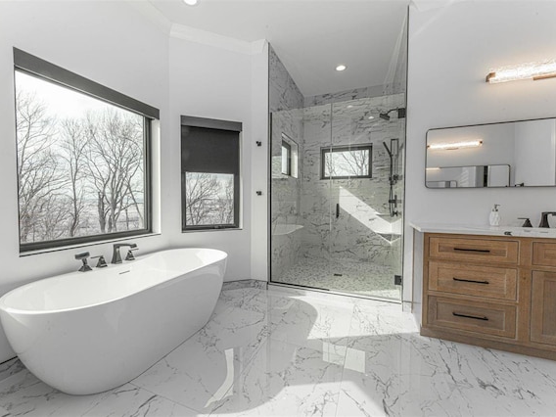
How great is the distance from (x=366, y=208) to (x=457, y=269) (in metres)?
1.78

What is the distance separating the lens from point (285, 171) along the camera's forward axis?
361cm

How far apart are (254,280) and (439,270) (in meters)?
1.93

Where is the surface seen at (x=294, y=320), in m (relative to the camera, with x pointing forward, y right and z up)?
(2.35, 0.14, -1.03)

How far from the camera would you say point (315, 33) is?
9.64 ft

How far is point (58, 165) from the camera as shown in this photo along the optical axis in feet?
6.29

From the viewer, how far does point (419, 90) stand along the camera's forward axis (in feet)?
8.09

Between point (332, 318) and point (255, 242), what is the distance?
124cm

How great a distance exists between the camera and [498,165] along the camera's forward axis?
2.25 m

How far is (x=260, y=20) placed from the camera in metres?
2.67

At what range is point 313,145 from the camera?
158 inches

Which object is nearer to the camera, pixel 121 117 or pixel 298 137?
pixel 121 117

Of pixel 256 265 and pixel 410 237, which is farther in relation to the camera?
pixel 256 265

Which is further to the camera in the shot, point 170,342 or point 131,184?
point 131,184

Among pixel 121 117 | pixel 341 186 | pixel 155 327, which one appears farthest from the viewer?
pixel 341 186

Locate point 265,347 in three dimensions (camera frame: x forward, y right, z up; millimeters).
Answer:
(1909, -99, -1039)

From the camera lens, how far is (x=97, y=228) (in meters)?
2.22

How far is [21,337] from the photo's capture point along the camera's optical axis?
3.74ft

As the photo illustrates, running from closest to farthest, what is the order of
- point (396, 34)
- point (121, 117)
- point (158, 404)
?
point (158, 404), point (121, 117), point (396, 34)

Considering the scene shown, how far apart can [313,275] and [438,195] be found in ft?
5.88

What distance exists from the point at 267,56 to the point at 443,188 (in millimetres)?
2401

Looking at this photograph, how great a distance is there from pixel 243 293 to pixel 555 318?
8.35 ft

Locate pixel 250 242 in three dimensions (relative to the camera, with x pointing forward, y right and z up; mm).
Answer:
(3170, -360, -422)
